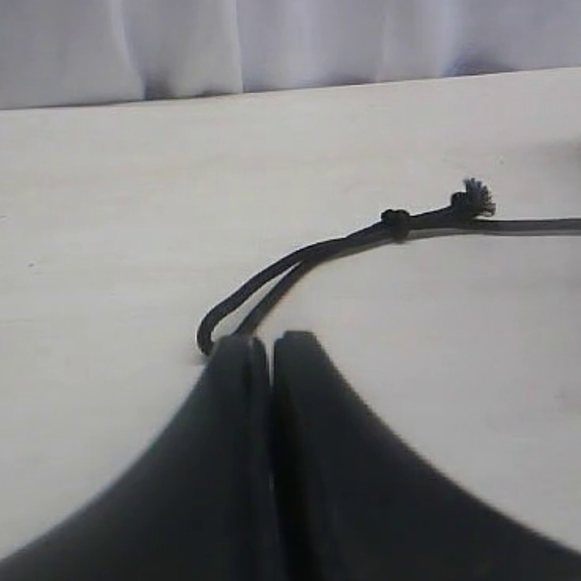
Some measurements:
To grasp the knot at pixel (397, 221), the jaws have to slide right.
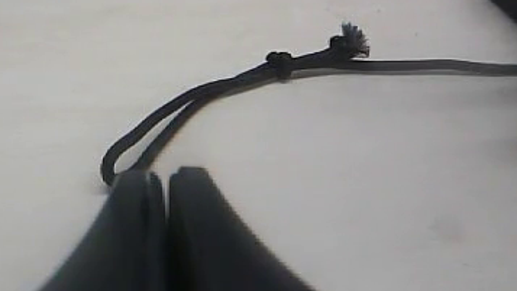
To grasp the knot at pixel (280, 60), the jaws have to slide right.
